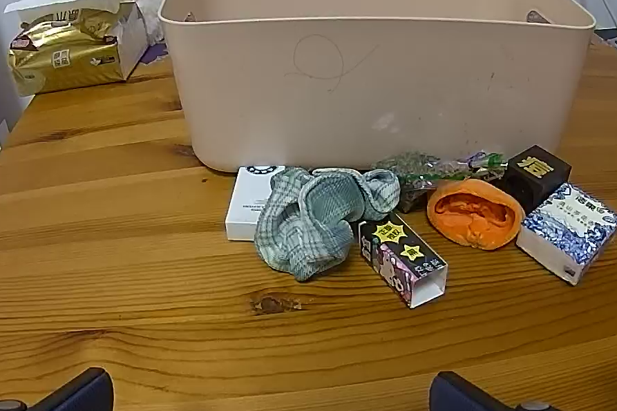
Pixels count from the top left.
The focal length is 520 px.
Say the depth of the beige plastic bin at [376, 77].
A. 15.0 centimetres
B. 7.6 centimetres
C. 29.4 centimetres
C. 29.4 centimetres
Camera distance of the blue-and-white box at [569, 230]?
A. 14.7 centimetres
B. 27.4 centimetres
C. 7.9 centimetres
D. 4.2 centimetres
B. 27.4 centimetres
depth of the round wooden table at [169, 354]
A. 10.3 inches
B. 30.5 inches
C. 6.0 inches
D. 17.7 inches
A. 10.3 inches
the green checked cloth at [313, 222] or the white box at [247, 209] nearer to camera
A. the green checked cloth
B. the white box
A. the green checked cloth
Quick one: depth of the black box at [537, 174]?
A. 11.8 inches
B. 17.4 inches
A. 11.8 inches
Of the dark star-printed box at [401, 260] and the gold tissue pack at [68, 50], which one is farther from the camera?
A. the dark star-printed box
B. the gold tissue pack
B. the gold tissue pack
